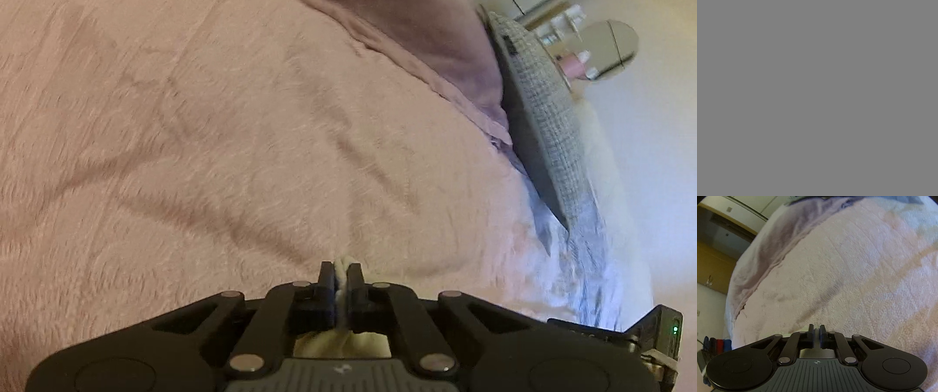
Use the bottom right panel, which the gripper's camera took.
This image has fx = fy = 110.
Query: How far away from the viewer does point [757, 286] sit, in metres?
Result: 0.437 metres
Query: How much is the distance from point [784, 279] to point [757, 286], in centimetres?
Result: 22.7 centimetres
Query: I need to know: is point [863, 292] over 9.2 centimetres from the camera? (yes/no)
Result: yes
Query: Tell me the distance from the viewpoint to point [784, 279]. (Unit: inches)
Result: 11.2 inches
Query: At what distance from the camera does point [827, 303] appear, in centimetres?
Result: 16.8 centimetres
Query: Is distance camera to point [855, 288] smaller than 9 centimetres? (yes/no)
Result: no
